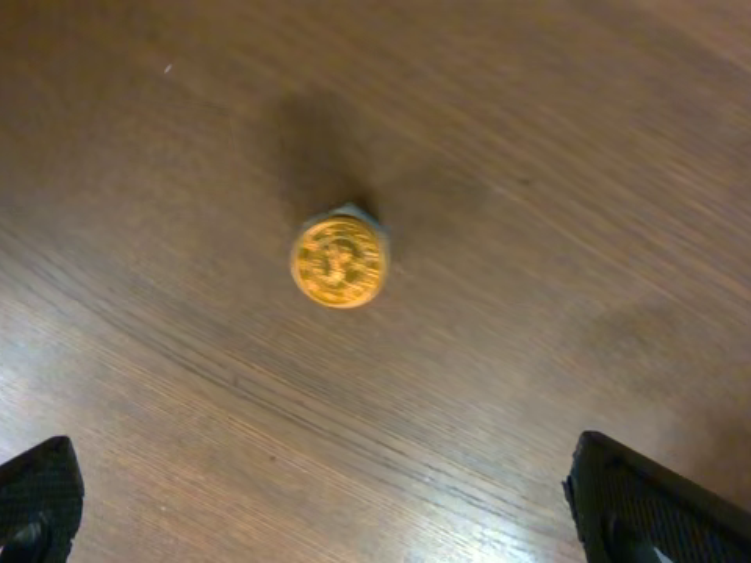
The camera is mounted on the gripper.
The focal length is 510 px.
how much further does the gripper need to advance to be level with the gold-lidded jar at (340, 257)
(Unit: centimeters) That'd be 13.3 cm.
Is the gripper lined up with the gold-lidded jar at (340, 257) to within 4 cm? Yes.
